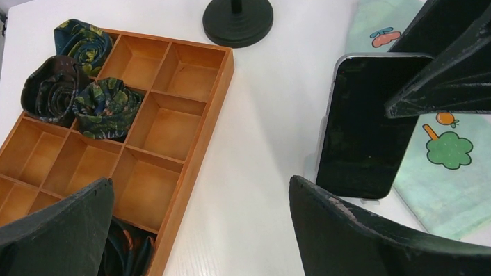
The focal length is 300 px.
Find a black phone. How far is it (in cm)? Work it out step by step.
Position in the image: (364, 141)
Edges: (327, 113), (412, 131)
Size in pixels = √((412 - 327)² + (131 - 113)²) = 87 px
Actual size ≈ 7.1 cm
Distance = focal length · actual size / size in pixels = 300 · 7.1 / 87 = 24.5 cm
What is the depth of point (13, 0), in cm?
59.6
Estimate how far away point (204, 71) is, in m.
0.450
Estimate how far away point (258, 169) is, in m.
0.381
